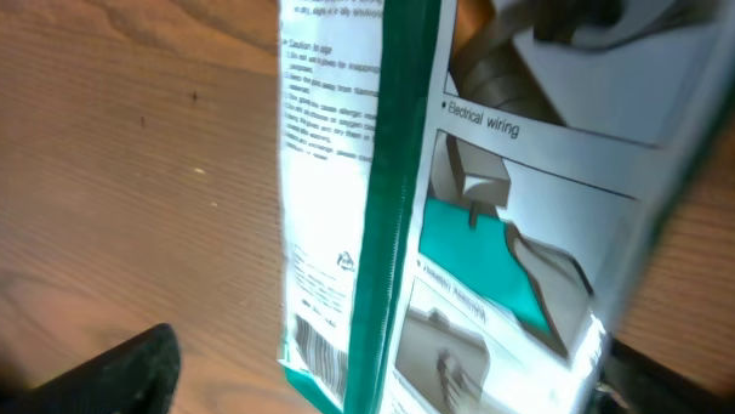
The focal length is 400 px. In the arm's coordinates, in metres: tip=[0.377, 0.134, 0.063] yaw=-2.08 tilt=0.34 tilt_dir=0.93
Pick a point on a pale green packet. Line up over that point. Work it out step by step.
Pale green packet: at (471, 234)
Where the gripper would land: (419, 261)
Gap right in the picture ≈ 0.017 m
Gap up in the picture ≈ 0.013 m
Picture right, in the arm's axes = (cos(yaw), sin(yaw)) = (cos(-2.08), sin(-2.08)) = (-0.487, -0.873)
Picture up, in the arm's axes = (-sin(yaw), cos(yaw)) = (0.873, -0.487)
Move = gap right × picture right + gap up × picture up = 0.017 × (-0.487, -0.873) + 0.013 × (0.873, -0.487) = (0.003, -0.021) m
Goal = tip + move = (0.377, 0.134) + (0.003, -0.021) = (0.380, 0.113) m
Distance to move = √(0.003² + (-0.021)²) = 0.021 m
Lined up before moving (within 0.02 m)? 0.021 ≥ 0.02, so no
